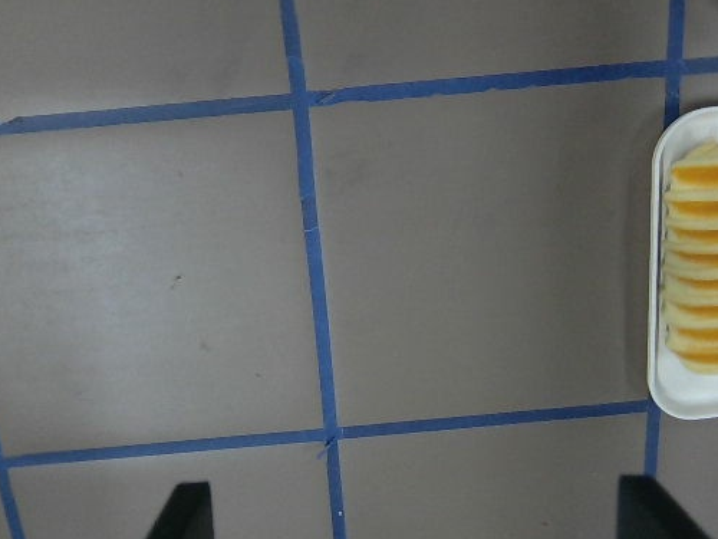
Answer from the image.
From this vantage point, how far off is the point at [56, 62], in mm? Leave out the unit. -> 406
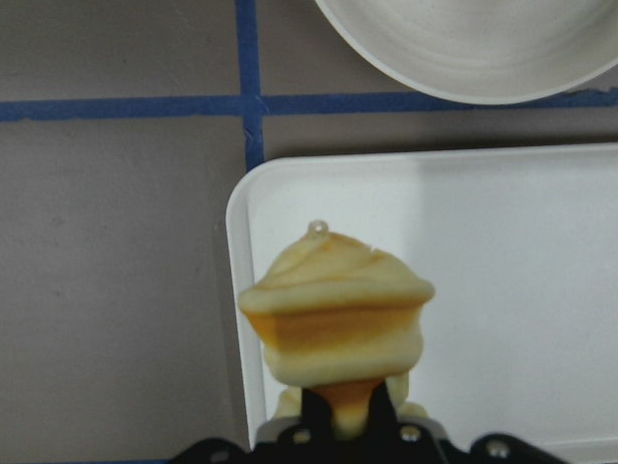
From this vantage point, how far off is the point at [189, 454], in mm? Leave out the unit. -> 106
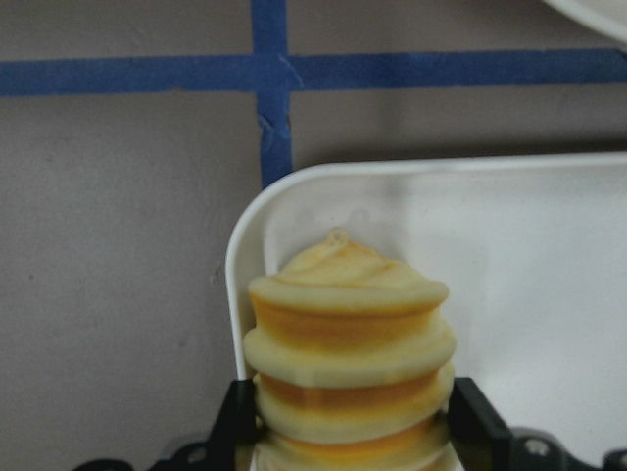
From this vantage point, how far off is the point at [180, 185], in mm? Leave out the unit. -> 144
